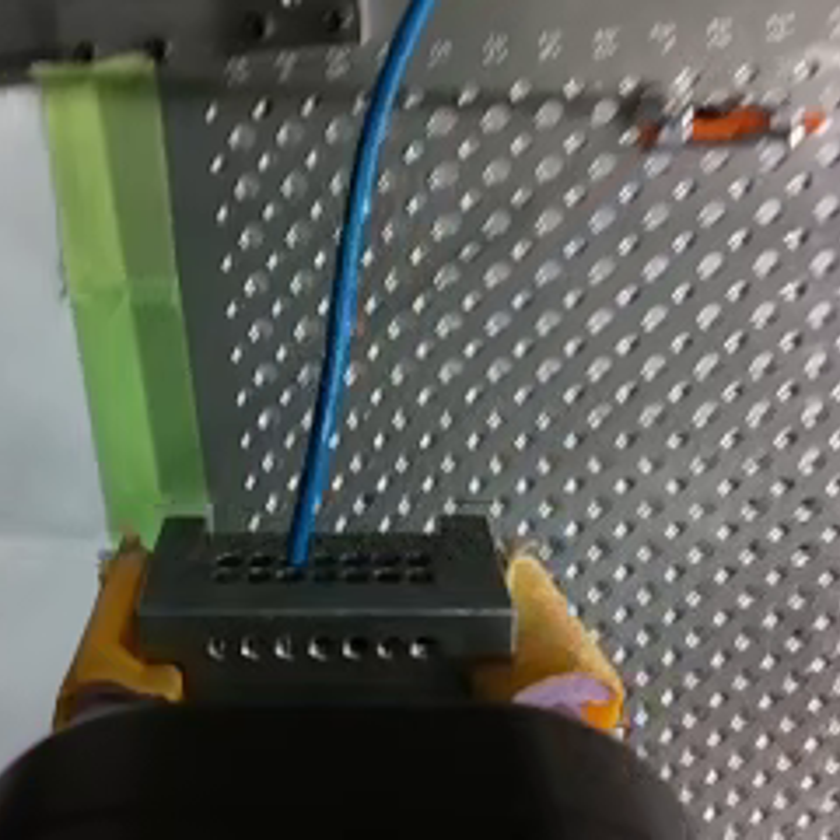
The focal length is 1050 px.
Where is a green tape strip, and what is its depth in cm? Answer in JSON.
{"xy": [103, 103], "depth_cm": 43.0}
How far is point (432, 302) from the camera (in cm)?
43.1
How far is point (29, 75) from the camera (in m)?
0.433
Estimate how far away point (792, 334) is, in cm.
40.8
